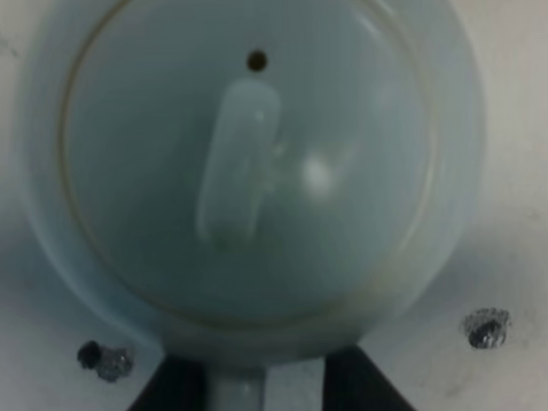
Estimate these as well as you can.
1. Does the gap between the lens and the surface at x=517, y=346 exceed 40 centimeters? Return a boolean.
false
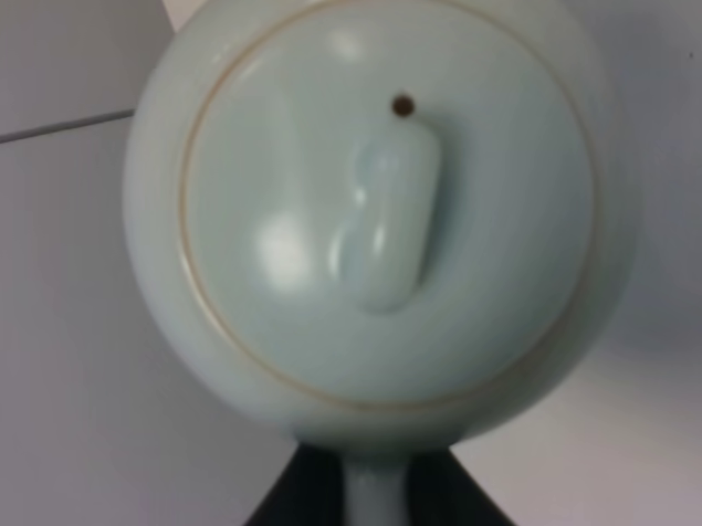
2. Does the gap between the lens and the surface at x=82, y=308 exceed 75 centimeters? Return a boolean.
false
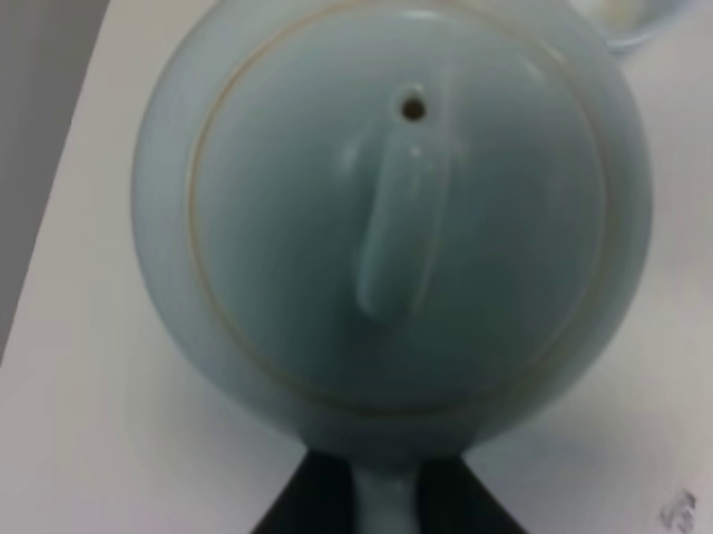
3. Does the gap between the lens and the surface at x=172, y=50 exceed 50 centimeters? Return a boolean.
false
